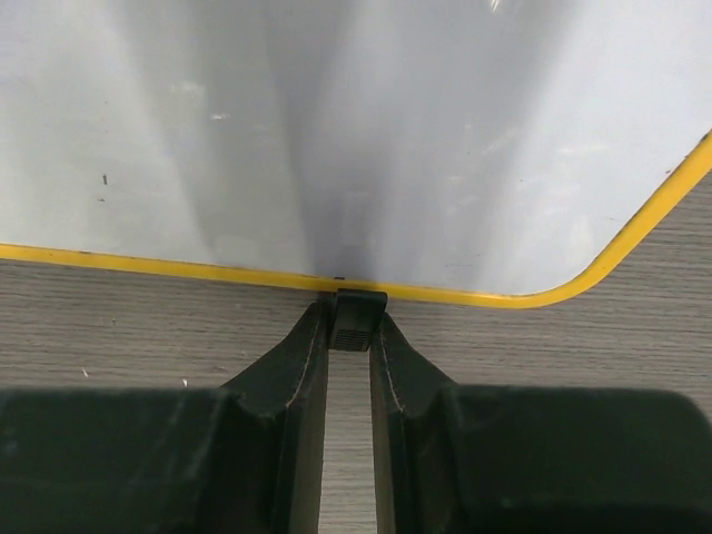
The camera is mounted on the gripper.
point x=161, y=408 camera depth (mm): 33
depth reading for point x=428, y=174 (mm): 88
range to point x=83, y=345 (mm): 148
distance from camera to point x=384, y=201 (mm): 93
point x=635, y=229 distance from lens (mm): 99
